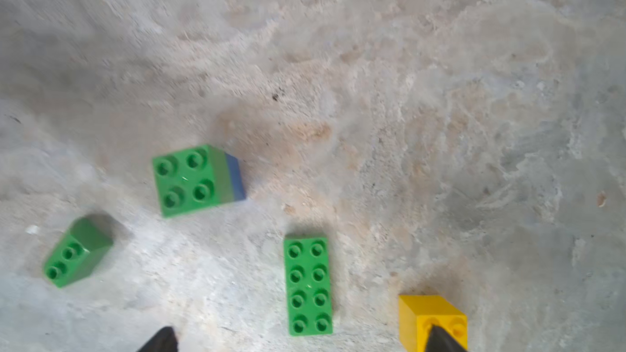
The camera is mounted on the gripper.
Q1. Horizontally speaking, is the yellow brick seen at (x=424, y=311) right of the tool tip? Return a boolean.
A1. true

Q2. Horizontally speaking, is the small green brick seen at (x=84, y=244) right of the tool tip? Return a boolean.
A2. false

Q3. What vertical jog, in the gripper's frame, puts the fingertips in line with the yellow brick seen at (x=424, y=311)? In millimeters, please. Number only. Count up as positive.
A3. -84

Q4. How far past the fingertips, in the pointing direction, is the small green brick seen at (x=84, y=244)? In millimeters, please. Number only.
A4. 106

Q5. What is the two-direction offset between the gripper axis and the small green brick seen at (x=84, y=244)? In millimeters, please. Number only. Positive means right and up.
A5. (-152, -53)

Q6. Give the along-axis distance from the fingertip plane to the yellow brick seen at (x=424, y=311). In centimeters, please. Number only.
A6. 8.0

